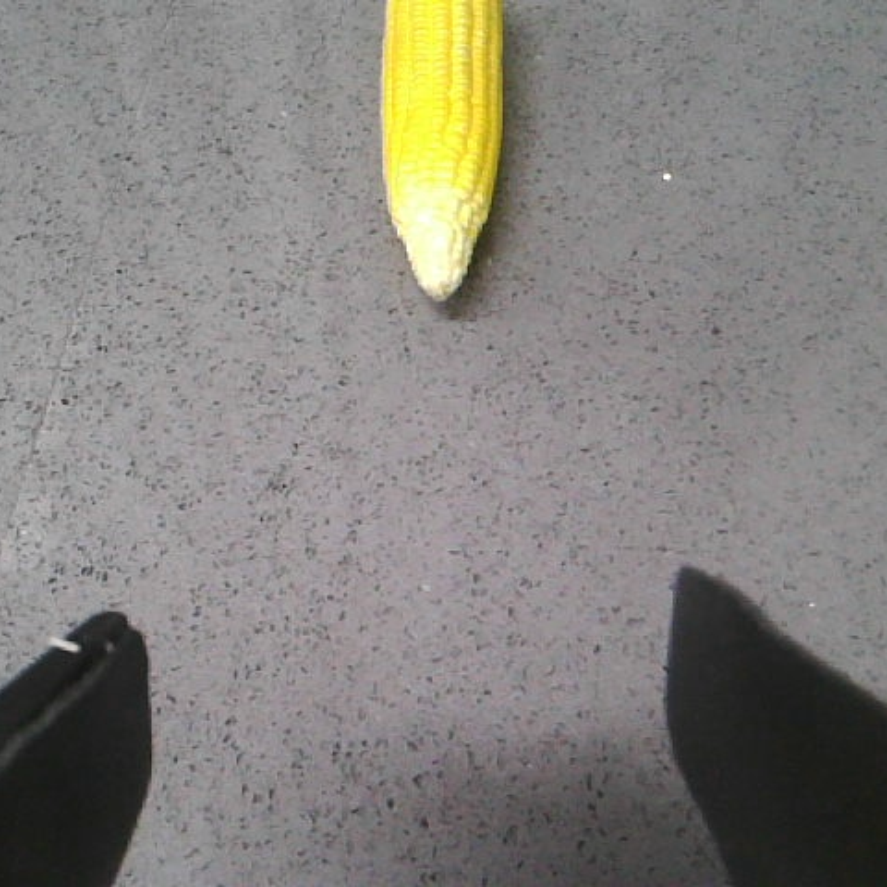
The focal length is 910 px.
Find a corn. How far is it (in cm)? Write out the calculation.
Position in the image: (442, 47)
Edge pixels: (383, 150), (498, 150)
Size in the image = 498 - 383 = 115 px
Real size ≈ 4.3 cm
Distance from the camera = focal length * real size / size in the image = 910 * 4.3 / 115 = 34.0 cm
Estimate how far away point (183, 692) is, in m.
0.265
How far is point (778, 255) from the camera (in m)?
0.355
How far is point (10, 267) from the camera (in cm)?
35.1
